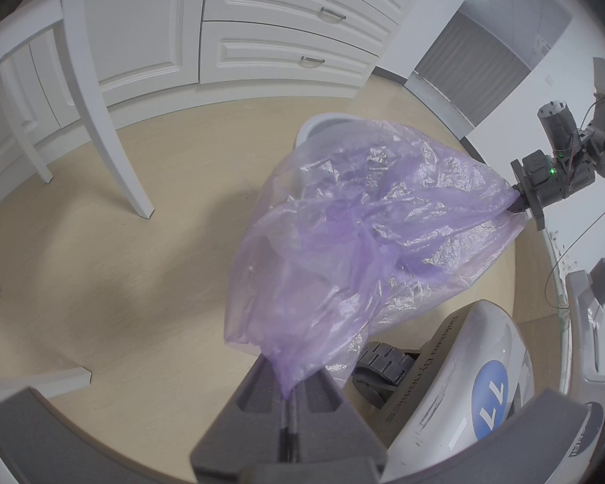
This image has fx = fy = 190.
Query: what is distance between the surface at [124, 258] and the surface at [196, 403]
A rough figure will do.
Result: roughly 28 centimetres
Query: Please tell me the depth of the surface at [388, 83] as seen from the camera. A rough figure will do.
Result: roughly 139 centimetres
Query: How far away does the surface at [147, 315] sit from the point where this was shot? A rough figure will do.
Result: roughly 24 centimetres
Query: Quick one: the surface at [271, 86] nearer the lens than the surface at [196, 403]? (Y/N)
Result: N
